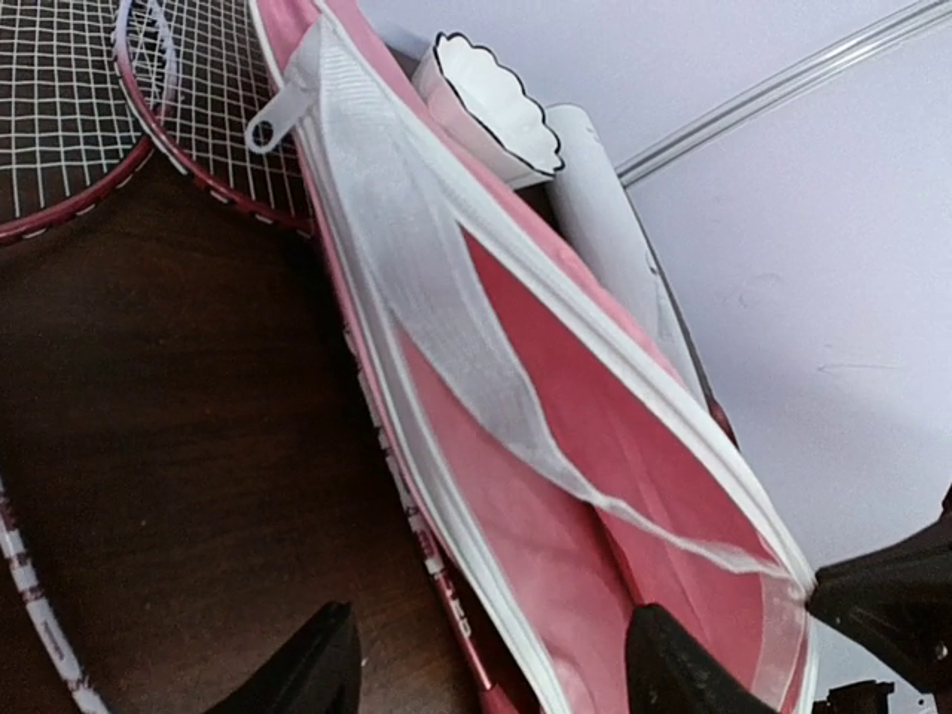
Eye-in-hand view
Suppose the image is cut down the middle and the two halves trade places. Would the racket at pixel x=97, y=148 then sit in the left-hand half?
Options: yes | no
no

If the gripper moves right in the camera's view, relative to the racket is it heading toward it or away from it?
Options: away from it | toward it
away from it

